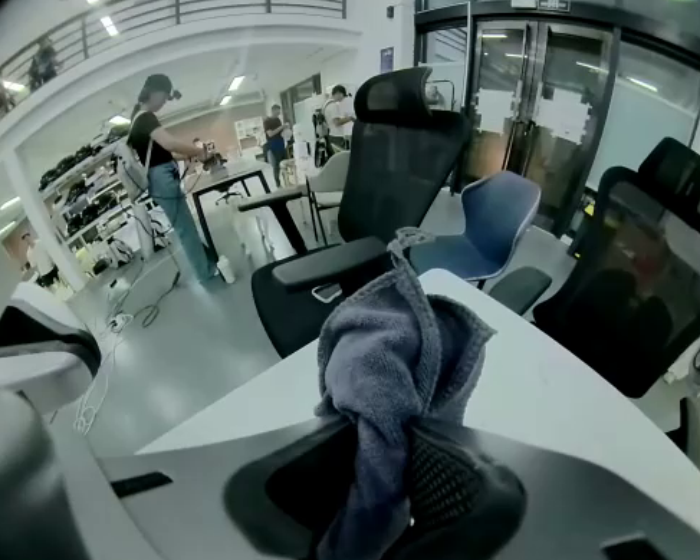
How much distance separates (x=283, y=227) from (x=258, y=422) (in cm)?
83.4

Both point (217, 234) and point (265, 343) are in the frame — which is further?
point (217, 234)

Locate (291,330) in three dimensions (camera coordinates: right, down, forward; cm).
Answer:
(-19.0, 15.8, 67.5)

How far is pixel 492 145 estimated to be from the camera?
2.213 m

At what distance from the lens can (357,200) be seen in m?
0.836

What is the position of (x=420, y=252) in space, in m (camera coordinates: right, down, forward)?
(0.323, -0.135, 0.975)

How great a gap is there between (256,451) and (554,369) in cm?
31.3

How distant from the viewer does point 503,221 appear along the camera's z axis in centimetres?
77.9

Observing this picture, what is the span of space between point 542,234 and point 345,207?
100.90 inches

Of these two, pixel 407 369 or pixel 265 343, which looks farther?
pixel 265 343

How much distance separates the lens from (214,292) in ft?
5.521

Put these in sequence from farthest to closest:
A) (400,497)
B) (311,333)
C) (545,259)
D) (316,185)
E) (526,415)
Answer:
(545,259)
(316,185)
(311,333)
(526,415)
(400,497)

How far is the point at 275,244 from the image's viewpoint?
206.9 cm

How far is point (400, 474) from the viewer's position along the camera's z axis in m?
0.070

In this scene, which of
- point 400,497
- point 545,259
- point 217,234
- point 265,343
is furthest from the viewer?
point 217,234

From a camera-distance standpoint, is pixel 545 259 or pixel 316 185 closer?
pixel 316 185

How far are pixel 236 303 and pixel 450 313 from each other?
66.81 inches

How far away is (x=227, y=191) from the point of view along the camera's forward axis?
15.031 feet

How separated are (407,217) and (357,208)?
0.878ft

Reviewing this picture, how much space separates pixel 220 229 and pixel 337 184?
2046mm

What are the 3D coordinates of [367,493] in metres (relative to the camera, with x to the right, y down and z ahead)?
(0.004, 0.095, 0.070)

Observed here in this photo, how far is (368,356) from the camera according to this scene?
0.090 m

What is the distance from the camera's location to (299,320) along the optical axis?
0.702 metres
